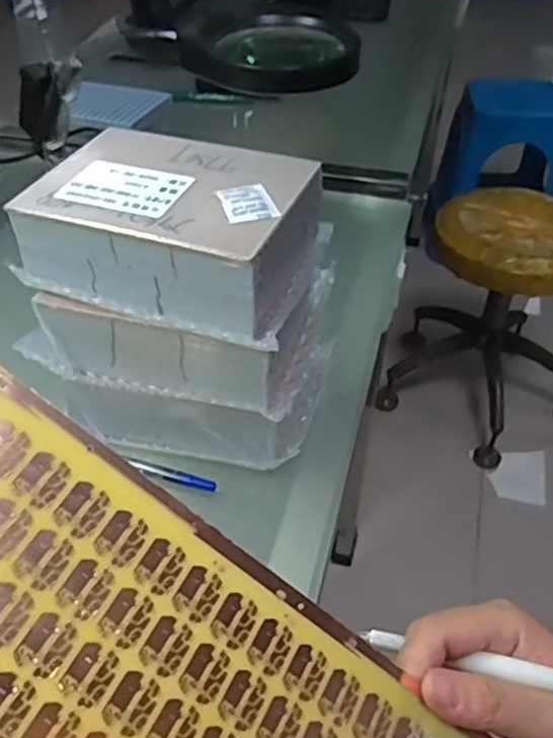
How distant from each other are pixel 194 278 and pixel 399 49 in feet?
3.63

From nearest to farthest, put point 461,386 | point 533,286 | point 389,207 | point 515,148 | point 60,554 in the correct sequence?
point 60,554 → point 389,207 → point 533,286 → point 461,386 → point 515,148

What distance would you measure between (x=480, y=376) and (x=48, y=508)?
1366mm

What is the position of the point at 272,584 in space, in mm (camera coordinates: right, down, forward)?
(-1, 83, 246)

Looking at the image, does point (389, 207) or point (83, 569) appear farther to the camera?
point (389, 207)

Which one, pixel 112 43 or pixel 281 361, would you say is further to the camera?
pixel 112 43

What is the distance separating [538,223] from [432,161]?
2.187 feet

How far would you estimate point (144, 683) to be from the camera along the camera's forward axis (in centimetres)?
21.2

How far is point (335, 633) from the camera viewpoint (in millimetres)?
250

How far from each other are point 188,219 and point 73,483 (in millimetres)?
190

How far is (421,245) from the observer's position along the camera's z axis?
6.133ft

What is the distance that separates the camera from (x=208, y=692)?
22.0 cm

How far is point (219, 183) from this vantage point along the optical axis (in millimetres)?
402

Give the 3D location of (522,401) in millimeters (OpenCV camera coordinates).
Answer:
(551, 78, 1486)

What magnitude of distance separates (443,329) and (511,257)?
394mm

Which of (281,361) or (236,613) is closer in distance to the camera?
(236,613)

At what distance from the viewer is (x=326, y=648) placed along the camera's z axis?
0.24 m

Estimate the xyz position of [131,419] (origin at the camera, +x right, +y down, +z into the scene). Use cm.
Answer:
(-10.0, 3.5, 44.9)

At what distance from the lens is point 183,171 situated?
41.2 cm

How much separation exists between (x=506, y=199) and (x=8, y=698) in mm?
1281

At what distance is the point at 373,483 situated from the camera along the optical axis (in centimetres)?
133.3

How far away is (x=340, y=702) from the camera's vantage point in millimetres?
241

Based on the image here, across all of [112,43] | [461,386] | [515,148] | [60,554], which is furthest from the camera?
[515,148]
